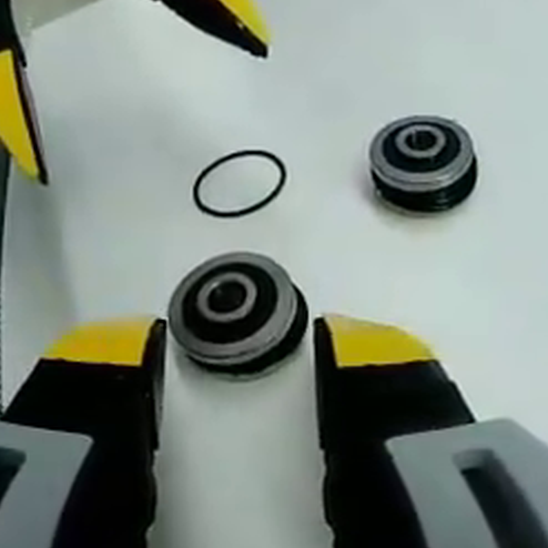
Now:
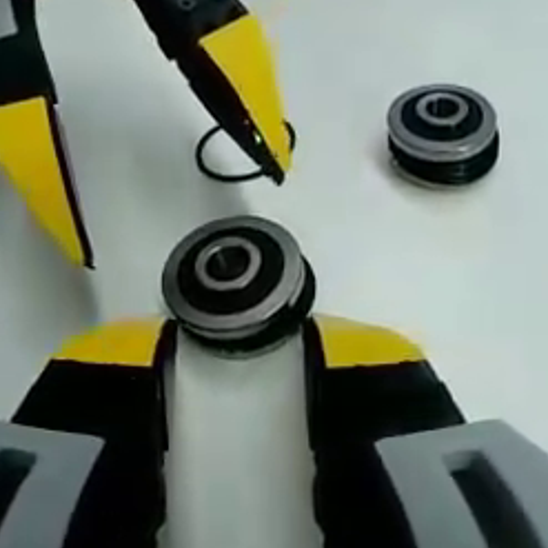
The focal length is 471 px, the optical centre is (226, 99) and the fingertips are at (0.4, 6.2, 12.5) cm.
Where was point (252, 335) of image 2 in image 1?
[251, 360]
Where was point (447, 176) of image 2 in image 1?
[429, 203]
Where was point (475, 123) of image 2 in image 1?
[453, 152]
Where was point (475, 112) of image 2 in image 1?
[453, 141]
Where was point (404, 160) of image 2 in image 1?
[387, 192]
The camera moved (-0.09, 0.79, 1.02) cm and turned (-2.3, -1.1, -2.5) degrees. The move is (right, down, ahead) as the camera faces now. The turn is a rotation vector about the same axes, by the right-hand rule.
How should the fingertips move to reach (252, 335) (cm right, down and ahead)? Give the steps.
Same point in image 1: (251, 360)
Lens distortion: too large to triangulate
Depth ≈ 11.4 cm
Right of the camera ≈ 0.7 cm
Down from the camera ≈ 6.3 cm
Offset = (right, down, depth) - fingertips = (0.7, 6.3, 11.4) - (0.4, 6.2, 12.5) = (0.3, 0.1, -1.1) cm
Would closing now pinch that exact spot? yes
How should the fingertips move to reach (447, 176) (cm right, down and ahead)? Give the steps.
Same point in image 1: (429, 203)
Lens distortion: too large to triangulate
Depth ≈ 15.0 cm
Right of the camera ≈ 7.7 cm
Down from the camera ≈ 2.7 cm
Offset = (right, down, depth) - fingertips = (7.7, 2.7, 15.0) - (0.4, 6.2, 12.5) = (7.3, -3.5, 2.5) cm
Would closing now pinch that exact spot? no
